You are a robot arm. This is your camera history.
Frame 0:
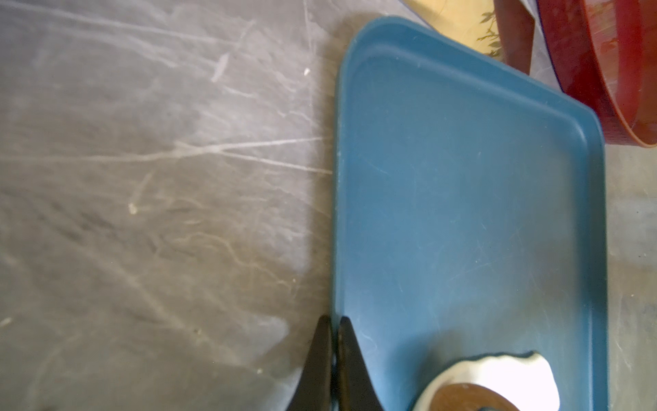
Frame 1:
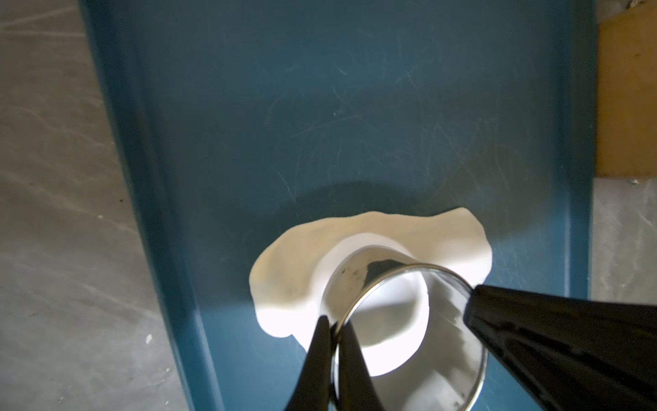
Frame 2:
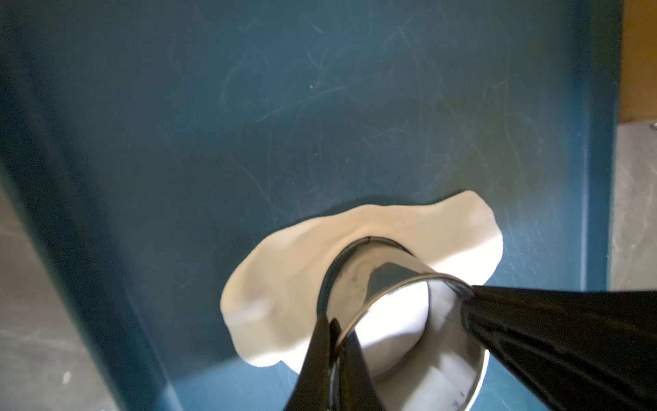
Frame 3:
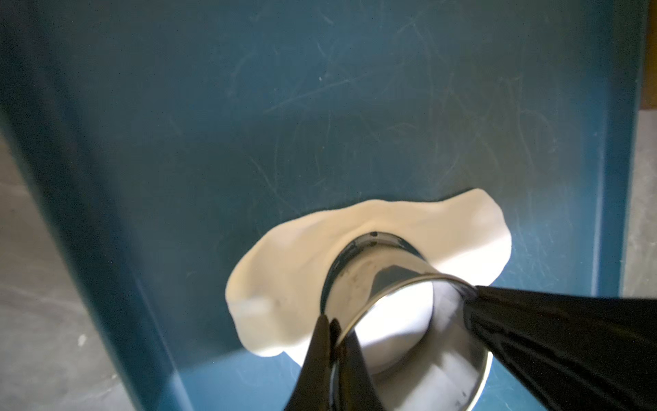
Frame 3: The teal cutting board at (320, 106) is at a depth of 11.1 cm.
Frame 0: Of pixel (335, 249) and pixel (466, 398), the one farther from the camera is pixel (466, 398).
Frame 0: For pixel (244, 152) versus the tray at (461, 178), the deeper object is the tray at (461, 178).
